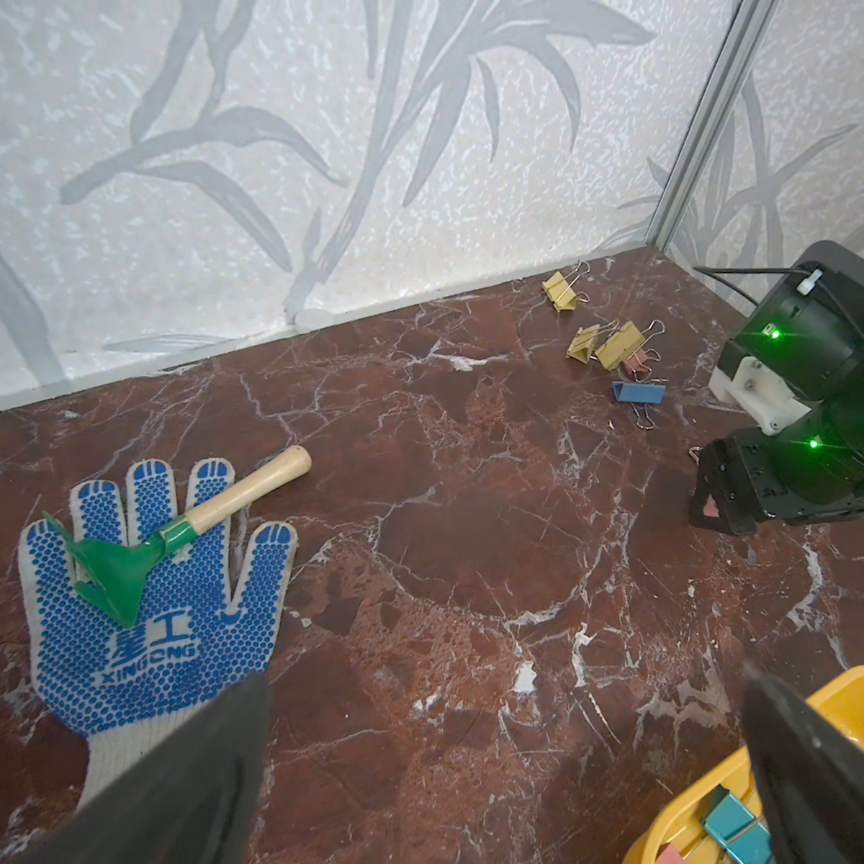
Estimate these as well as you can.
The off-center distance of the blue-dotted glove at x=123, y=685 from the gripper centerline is 213 mm left.
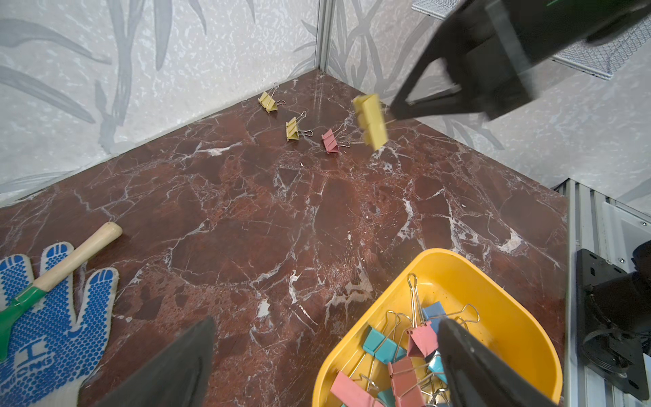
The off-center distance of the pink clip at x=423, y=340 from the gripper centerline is 111 mm right.
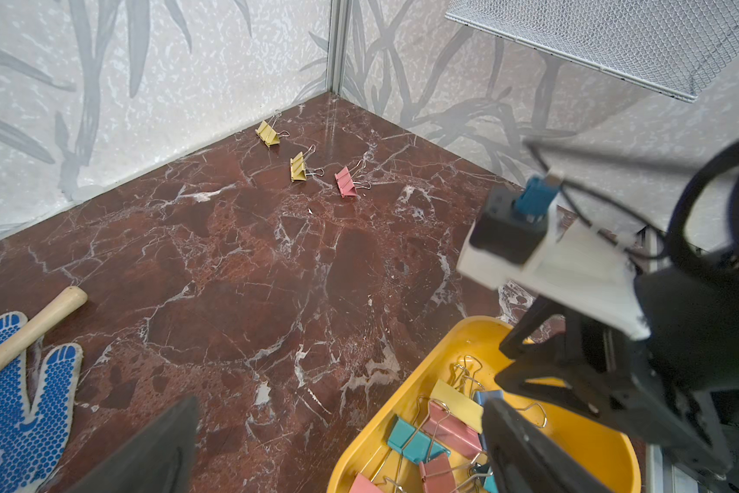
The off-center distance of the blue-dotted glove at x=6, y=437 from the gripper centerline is 272 mm left.
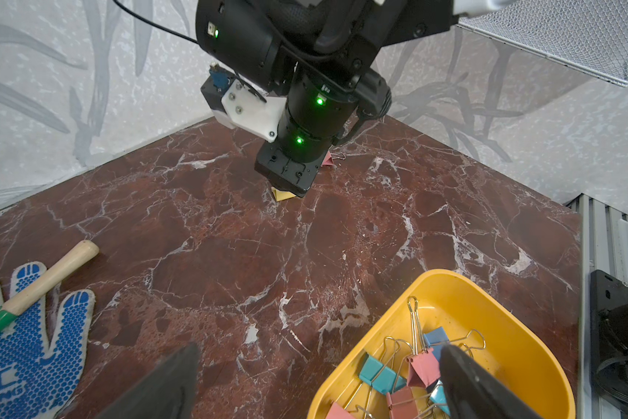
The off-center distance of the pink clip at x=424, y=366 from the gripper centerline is 109 mm right.
